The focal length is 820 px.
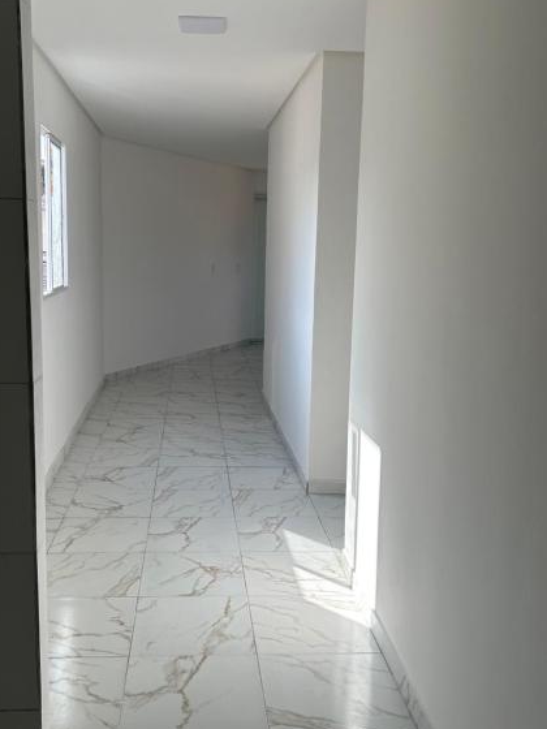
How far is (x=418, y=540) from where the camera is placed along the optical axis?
8.24 ft

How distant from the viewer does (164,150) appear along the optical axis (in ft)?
29.2

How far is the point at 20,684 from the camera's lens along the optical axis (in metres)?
2.16

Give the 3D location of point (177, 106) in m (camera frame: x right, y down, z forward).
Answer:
(-0.71, -1.90, 6.04)

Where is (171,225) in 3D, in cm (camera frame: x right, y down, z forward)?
(-114, -155, 914)

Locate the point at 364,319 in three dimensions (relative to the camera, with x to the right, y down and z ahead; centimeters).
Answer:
(37, -18, 334)

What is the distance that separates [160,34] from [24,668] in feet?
10.3

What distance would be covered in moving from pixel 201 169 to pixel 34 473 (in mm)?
8110

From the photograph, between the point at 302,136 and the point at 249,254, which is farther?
the point at 249,254

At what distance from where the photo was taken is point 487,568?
75.1 inches

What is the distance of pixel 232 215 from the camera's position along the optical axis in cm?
1065

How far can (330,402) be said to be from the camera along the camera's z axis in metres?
4.70

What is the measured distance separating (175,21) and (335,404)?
7.15 feet

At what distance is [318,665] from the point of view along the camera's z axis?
2827 millimetres

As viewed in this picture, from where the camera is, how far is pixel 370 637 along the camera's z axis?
3.06 meters

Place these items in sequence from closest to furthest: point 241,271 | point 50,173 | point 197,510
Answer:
point 197,510
point 50,173
point 241,271

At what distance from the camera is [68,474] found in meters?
4.97

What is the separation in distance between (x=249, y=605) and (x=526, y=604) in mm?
1750

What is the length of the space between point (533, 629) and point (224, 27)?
10.6 ft

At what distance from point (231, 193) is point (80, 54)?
240 inches

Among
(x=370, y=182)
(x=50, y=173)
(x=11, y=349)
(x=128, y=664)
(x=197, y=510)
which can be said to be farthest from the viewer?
(x=50, y=173)

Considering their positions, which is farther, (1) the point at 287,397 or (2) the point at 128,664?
(1) the point at 287,397

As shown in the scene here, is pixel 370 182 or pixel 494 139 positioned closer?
pixel 494 139
